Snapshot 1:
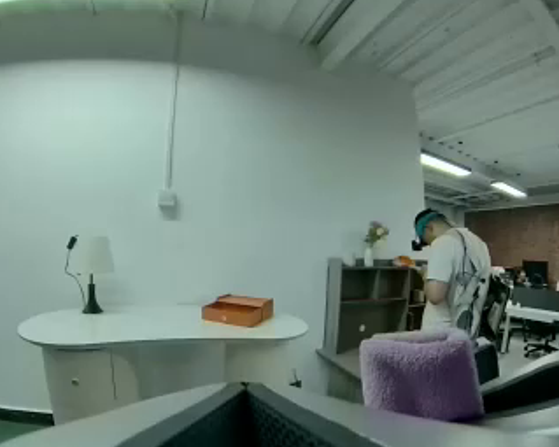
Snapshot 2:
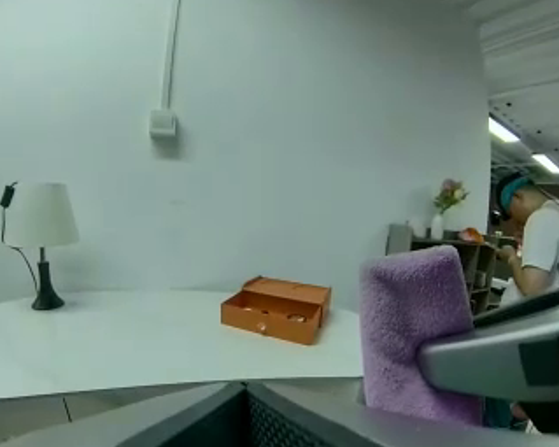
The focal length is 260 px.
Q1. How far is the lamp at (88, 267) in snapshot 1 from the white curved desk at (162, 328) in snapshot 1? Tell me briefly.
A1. Straight line: 1.4 ft.

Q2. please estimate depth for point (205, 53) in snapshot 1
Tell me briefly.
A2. Approximately 4.9 ft.

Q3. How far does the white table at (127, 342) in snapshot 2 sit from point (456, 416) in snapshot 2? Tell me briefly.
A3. Approximately 1.9 ft.

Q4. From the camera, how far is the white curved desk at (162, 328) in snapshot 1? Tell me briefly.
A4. 2.9 ft.

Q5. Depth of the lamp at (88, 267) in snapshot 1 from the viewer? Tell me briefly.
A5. 3.1 ft, roughly.

